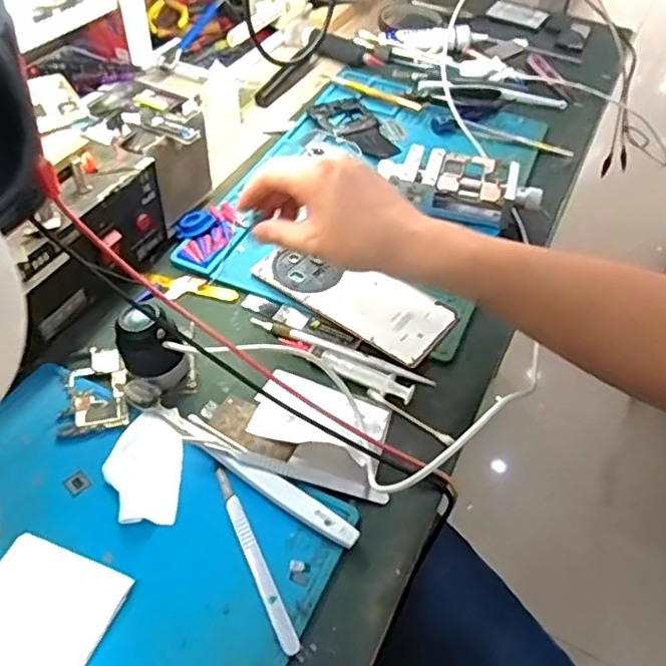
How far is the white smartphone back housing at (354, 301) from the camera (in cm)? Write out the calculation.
Endpoints: (276, 249), (436, 344)
Real size: about 15.1 cm
Size in the image = sqrt((436 - 276)^2 + (344 - 249)^2) = 186 px
Focal length: about 630 px
Depth = focal length * real size / size in the image = 630 * 15.1 / 186 = 51.1 cm
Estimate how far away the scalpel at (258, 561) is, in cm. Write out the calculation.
Endpoints: (215, 471), (295, 655)
Real size: about 11.6 cm
Size in the image = sqrt((295 - 215)^2 + (655 - 471)^2) = 201 px
Depth = focal length * real size / size in the image = 630 * 11.6 / 201 = 36.4 cm
